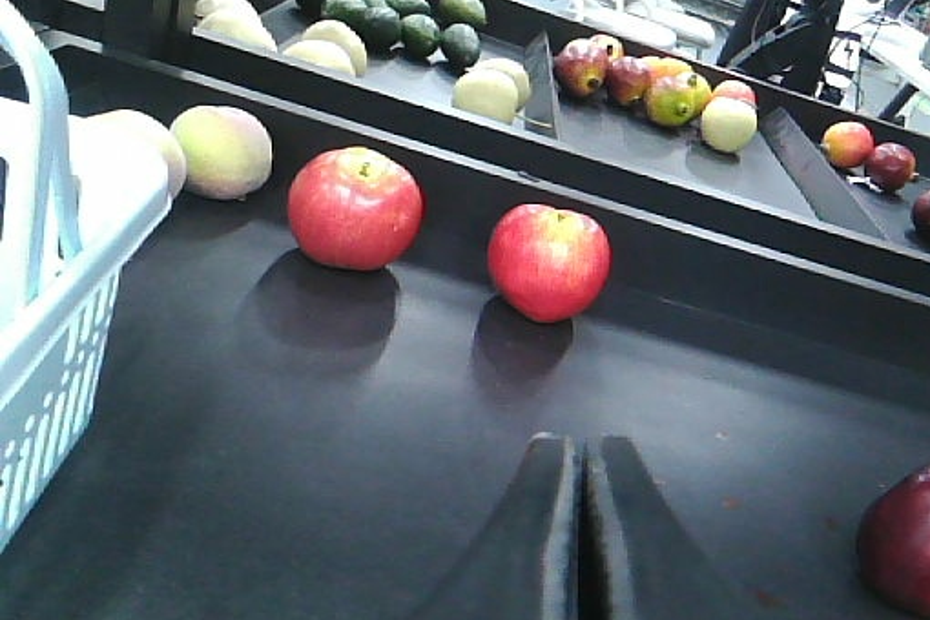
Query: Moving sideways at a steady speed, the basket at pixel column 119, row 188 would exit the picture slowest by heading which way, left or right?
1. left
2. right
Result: 2
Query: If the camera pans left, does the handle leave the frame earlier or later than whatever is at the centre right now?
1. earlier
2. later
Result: 2
